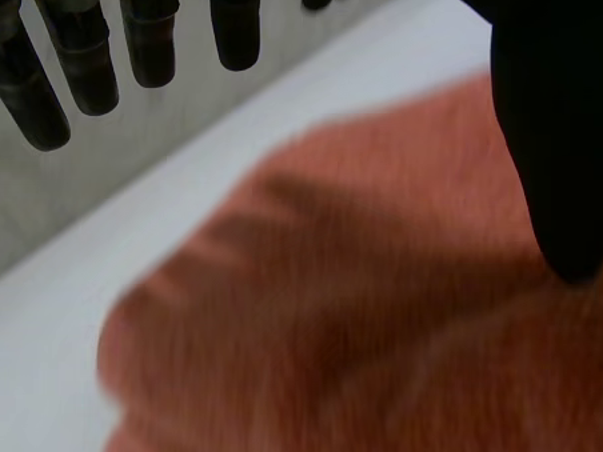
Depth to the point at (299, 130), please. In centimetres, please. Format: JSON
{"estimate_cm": 45.5}

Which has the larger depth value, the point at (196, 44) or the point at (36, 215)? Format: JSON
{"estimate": "point at (196, 44)"}

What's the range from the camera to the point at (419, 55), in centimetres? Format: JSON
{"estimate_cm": 47.4}

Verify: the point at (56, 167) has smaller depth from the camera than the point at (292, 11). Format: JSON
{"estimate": true}

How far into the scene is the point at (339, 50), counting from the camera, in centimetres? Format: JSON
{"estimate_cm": 70.0}

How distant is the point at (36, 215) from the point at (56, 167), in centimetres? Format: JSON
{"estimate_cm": 5.8}

